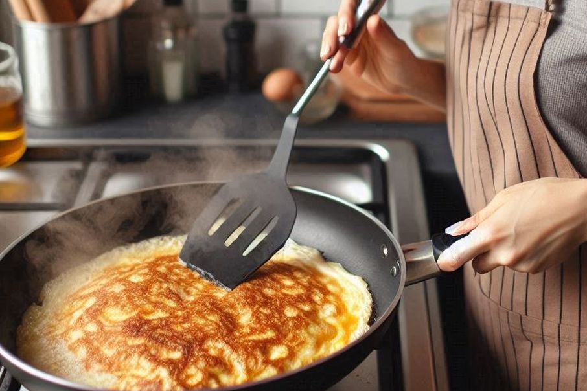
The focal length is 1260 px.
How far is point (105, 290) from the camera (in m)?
0.905
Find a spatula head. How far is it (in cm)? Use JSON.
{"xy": [240, 228], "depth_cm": 100.3}
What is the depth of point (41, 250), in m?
0.934
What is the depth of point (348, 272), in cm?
98.9
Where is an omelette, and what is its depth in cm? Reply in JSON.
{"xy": [190, 319], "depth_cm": 87.7}
